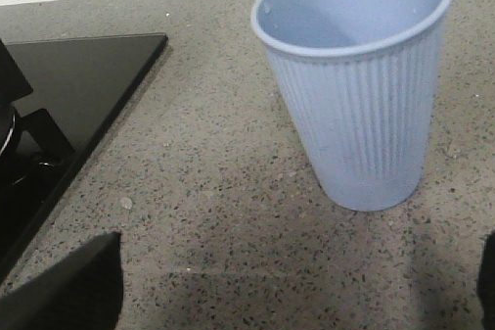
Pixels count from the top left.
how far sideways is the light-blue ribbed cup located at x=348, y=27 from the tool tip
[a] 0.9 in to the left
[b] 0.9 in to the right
[b]
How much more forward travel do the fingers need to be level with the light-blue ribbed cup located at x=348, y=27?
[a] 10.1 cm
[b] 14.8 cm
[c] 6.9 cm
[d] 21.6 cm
[b]
